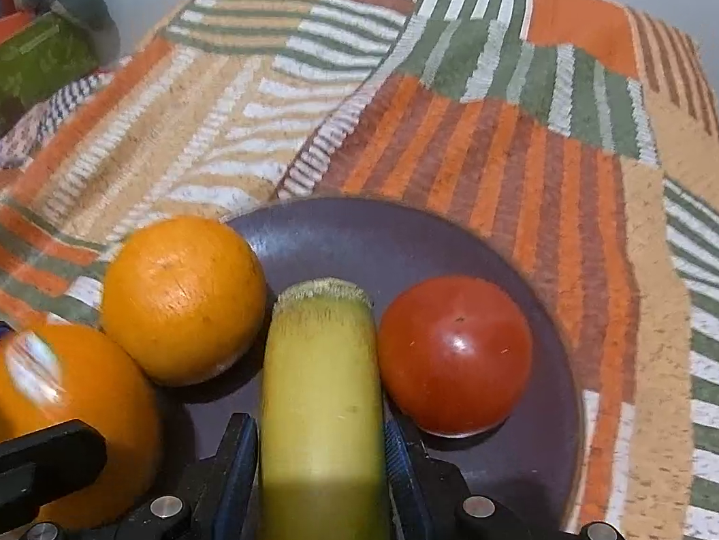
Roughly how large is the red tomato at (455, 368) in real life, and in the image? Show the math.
True size ≈ 4.7 cm
Edges: (455, 275), (455, 436)
Size in pixels = 436 − 275 = 161 px
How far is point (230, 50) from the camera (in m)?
0.284
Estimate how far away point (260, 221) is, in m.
0.186
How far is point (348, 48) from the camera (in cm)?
27.7
